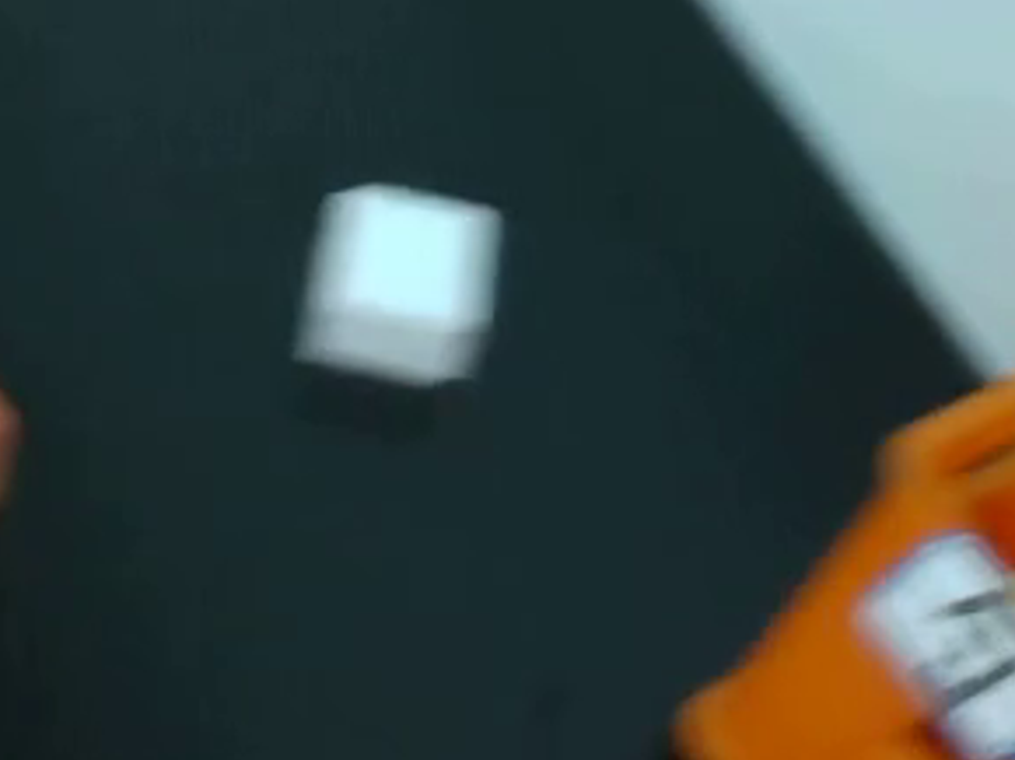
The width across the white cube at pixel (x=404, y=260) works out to 4.2 cm.
